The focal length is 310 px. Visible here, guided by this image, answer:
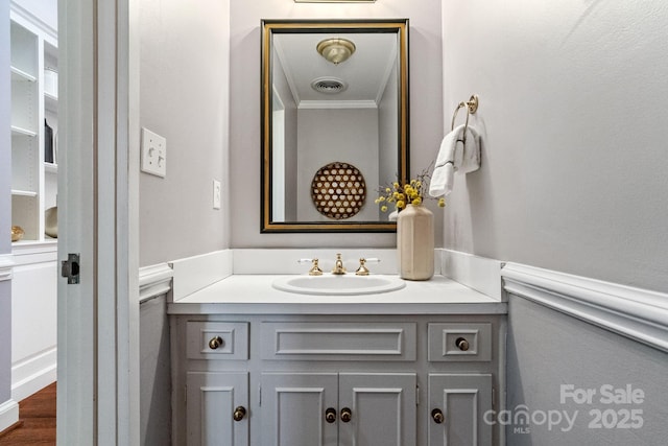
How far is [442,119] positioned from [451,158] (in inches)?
19.9

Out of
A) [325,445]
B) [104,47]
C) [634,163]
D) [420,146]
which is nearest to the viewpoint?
[634,163]

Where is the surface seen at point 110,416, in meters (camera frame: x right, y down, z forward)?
(-0.49, 0.42, 0.68)

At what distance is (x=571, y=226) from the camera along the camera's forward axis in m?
0.66

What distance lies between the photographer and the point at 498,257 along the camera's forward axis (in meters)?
0.96

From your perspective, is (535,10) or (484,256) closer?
(535,10)

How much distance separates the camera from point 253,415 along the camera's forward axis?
0.92m

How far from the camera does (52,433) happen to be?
4.91 feet

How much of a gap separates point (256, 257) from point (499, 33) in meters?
1.24

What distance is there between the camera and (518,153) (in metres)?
0.86

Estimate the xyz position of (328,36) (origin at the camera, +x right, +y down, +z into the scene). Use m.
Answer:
(-0.03, -0.88, 1.47)

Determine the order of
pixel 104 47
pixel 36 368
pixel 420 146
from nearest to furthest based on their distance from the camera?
pixel 104 47
pixel 420 146
pixel 36 368

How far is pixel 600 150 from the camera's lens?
0.58m

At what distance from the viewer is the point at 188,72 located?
102 cm

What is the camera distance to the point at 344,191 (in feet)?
4.85

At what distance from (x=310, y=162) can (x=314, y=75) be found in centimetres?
41

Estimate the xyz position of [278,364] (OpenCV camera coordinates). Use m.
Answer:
(-0.16, 0.42, 0.92)

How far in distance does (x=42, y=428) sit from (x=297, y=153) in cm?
183

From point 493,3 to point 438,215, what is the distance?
0.82m

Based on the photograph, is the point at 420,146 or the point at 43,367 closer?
the point at 420,146

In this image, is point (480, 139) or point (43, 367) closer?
point (480, 139)

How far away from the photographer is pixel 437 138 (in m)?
1.47

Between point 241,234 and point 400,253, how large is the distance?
2.42 ft
